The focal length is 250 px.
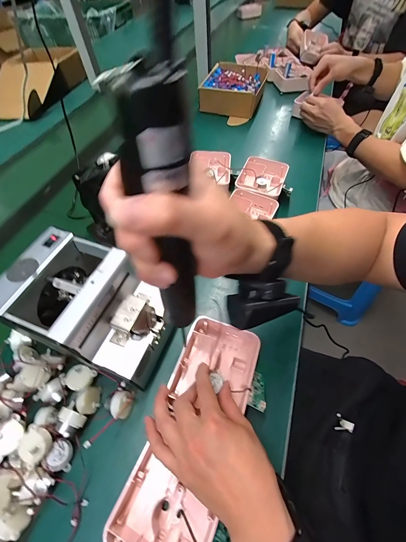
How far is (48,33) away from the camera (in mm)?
1510

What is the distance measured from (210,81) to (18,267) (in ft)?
2.58

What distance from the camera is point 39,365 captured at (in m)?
0.32

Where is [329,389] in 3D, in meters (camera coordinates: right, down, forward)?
(0.202, 0.190, 0.395)

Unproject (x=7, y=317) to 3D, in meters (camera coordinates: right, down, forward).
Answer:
(-0.208, 0.049, 0.263)

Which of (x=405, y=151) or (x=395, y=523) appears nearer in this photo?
(x=395, y=523)

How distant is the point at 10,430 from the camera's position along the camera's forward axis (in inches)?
11.26

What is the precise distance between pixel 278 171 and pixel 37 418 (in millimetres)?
636

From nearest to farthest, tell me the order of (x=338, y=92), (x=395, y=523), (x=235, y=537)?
(x=235, y=537), (x=395, y=523), (x=338, y=92)

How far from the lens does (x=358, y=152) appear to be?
0.64m

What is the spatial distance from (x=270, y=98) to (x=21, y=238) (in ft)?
2.98

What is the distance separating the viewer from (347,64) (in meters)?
0.66

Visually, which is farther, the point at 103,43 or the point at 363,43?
the point at 103,43

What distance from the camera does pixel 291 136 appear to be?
738 millimetres

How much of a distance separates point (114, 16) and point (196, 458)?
2.20 metres

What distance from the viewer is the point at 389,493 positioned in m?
0.33

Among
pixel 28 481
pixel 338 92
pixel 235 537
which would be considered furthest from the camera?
pixel 338 92

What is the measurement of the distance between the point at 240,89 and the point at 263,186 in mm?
407

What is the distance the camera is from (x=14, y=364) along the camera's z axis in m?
0.35

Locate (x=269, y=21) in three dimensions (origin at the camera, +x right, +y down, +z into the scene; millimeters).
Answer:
(500, -1869, 1848)

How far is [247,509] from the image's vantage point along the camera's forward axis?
21.5 cm

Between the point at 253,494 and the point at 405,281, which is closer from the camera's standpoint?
the point at 253,494

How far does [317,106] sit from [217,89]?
29.5cm
